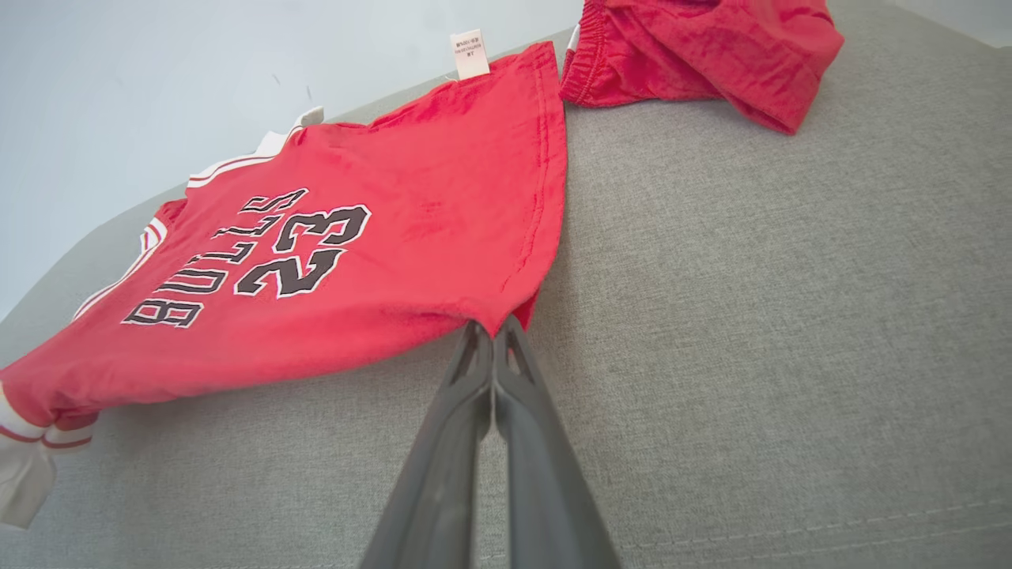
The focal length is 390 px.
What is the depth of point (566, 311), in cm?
18.0
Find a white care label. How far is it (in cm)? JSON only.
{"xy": [469, 44], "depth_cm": 31.0}
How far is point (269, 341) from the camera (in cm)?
20.8
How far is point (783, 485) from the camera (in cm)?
12.4
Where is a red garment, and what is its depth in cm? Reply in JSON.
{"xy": [746, 52], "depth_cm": 18.5}
